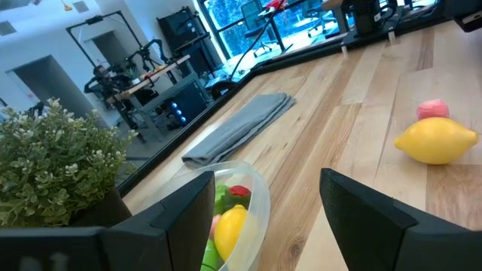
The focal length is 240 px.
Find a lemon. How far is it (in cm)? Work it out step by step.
Location: (435, 140)
Edge pixels: (424, 163), (449, 118)
Apparent size = sqrt((449 - 424)**2 + (163 - 118)**2) = 51 px
Actual size ~ 4.5 cm
Distance from the camera = focal length * actual size / apparent size = 240 * 4.5 / 51 = 21.2 cm
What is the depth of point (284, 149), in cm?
37.9
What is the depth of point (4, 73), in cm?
329.8
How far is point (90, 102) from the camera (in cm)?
375.7
